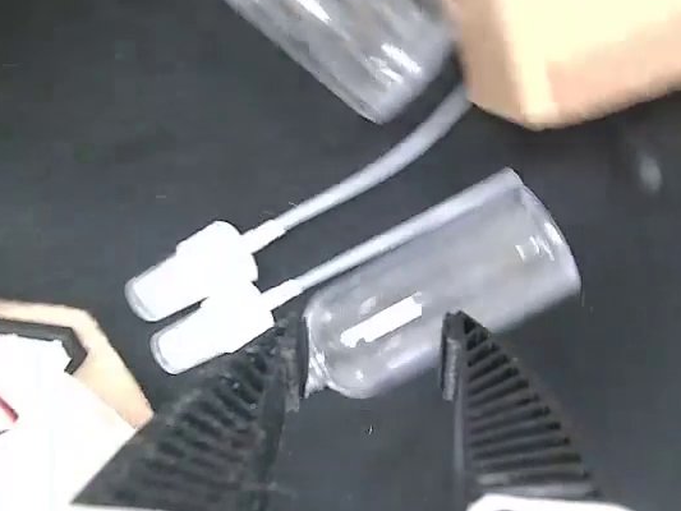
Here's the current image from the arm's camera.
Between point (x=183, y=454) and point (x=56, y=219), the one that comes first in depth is point (x=183, y=454).
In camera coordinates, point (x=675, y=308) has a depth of 25.5cm.
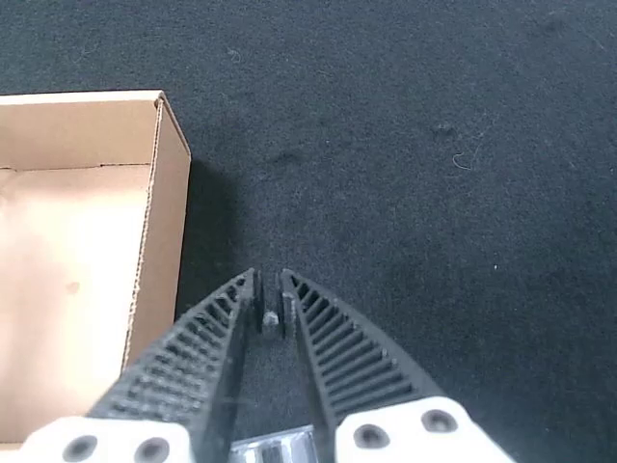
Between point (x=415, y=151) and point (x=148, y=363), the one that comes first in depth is point (x=148, y=363).
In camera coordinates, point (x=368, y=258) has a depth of 21.3cm.
